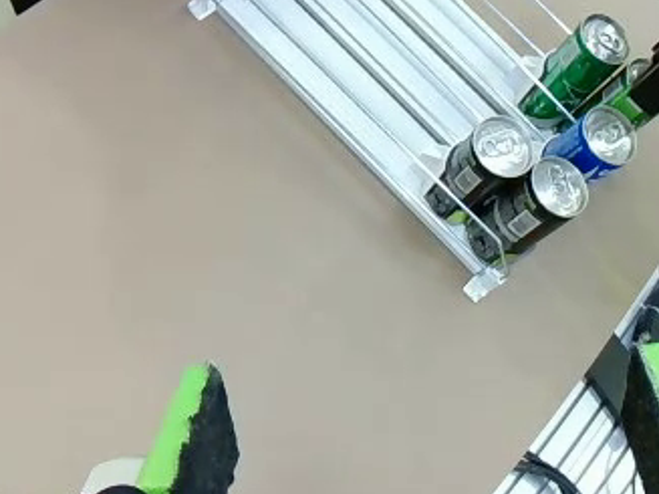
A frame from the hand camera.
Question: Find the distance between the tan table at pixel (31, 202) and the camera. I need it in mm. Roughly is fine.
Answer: 568 millimetres

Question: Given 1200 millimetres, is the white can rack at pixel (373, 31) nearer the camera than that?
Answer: yes

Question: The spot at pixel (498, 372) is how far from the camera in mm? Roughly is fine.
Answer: 623 millimetres

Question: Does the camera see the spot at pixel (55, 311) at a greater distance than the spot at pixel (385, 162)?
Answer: no

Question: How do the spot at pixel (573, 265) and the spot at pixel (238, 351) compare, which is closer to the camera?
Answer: the spot at pixel (238, 351)

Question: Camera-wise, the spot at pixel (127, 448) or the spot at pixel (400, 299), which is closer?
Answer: the spot at pixel (127, 448)

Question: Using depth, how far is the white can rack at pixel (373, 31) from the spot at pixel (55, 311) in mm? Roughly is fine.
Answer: 390 millimetres

